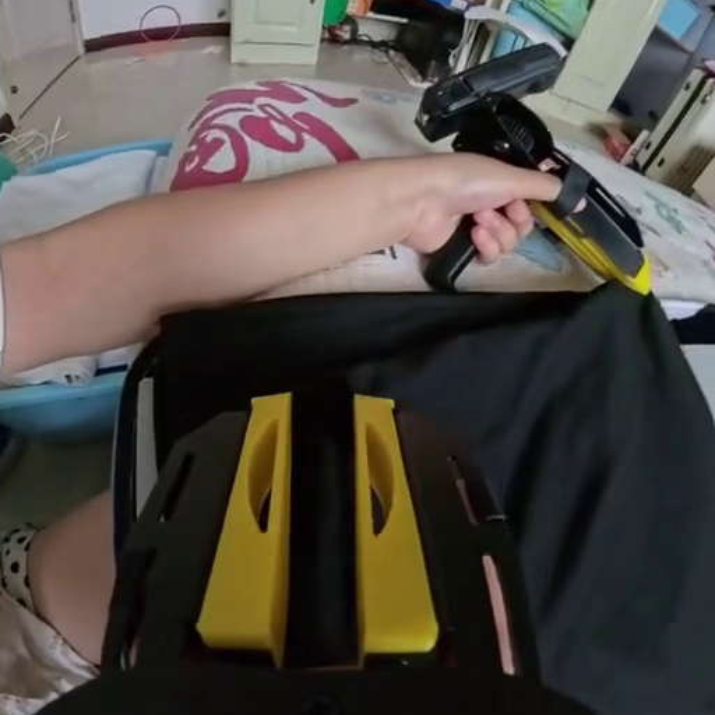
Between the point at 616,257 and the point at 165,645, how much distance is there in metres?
0.311

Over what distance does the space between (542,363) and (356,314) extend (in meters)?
0.106

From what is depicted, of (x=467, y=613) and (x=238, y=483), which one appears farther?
(x=238, y=483)

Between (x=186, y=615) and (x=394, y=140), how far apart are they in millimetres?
418

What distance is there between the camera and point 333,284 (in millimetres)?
239

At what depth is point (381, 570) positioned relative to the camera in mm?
66

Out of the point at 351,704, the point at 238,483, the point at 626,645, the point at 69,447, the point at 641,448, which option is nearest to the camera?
the point at 351,704

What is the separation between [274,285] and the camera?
222 mm

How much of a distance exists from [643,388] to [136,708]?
0.949ft

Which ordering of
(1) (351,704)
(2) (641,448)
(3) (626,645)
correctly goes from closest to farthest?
1. (1) (351,704)
2. (3) (626,645)
3. (2) (641,448)

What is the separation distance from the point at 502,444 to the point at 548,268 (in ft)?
0.561

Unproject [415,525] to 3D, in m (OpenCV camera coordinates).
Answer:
(0.012, 0.034, 0.075)

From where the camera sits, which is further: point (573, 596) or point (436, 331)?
point (436, 331)

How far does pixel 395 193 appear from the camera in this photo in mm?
216

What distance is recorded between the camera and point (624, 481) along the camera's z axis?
18.4 centimetres

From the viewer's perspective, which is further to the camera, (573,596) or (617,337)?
(617,337)

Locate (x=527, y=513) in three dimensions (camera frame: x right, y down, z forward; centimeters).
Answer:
(8.1, 7.1, 16.8)

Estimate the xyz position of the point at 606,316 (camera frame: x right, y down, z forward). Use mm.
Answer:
(167, -31, 238)

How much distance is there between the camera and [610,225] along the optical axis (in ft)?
0.775

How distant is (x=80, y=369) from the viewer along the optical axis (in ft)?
1.407

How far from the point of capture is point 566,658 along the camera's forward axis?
131 millimetres

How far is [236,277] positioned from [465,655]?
20.0 cm

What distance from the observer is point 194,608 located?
5.5 centimetres
